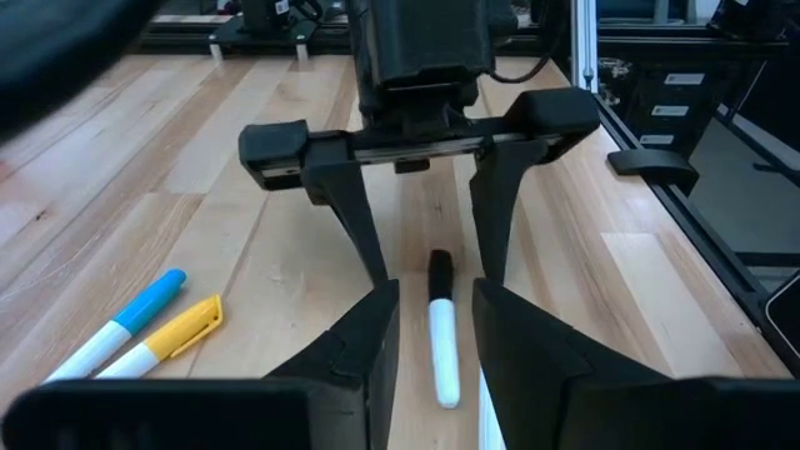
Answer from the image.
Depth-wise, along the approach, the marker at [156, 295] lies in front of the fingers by 0.083 meters.
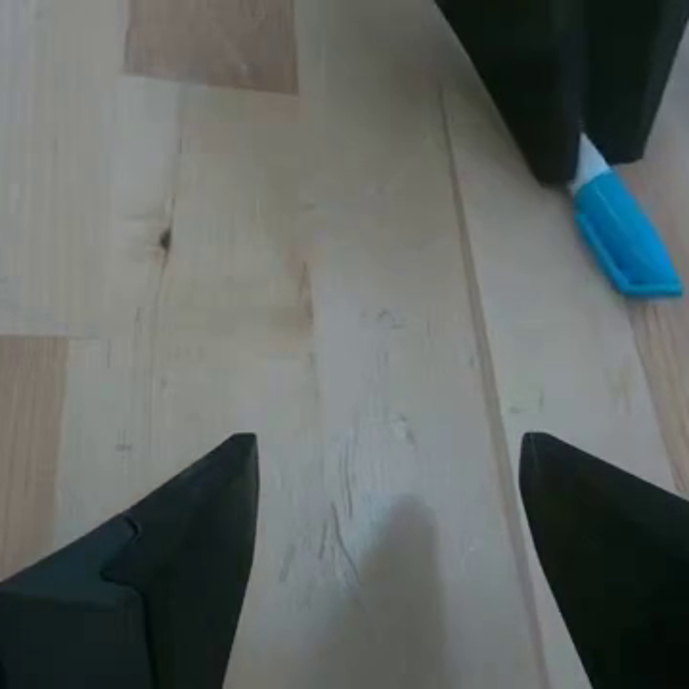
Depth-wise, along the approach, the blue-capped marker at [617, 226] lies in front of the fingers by 0.073 meters.
